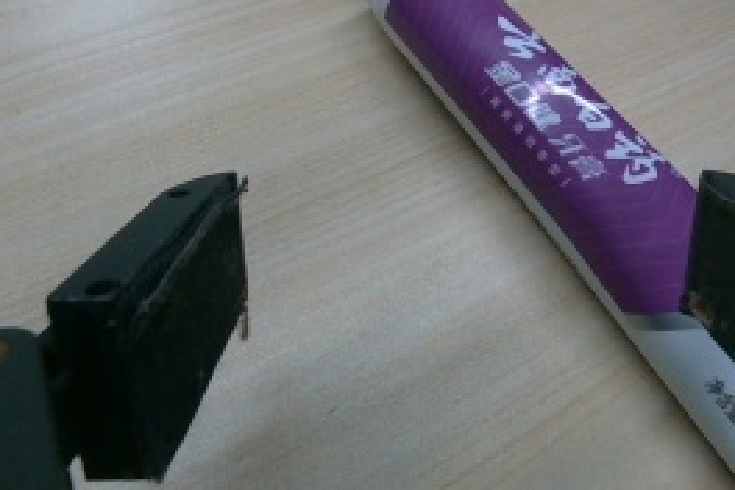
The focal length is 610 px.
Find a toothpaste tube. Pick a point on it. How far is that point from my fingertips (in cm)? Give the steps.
Where the fingertips would meet: pixel (472, 202), depth ~ 11.4 cm
Toothpaste tube: pixel (602, 190), depth ~ 13.4 cm
Forward = object depth - fingertip depth = 13.4 - 11.4 = 2.0 cm
Right of the fingertips ~ 3.1 cm
Down from the fingertips ~ -0.1 cm
Distance = sqrt(forward**2 + right**2 + down**2) = sqrt(2.0**2 + 3.1**2 + (-0.1)**2) = 3.7 cm
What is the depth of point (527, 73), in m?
0.148
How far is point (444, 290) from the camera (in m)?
0.139
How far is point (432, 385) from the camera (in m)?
0.127
